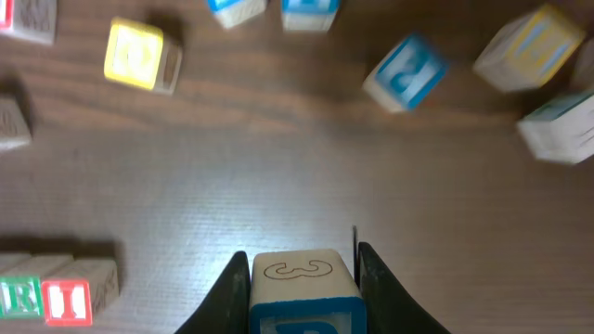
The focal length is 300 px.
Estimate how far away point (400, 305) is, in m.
0.062
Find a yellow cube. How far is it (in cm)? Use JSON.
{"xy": [143, 57], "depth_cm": 16.8}
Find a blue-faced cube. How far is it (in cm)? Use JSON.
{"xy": [409, 72], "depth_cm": 16.8}
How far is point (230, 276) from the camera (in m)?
0.075
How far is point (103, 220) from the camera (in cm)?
21.3
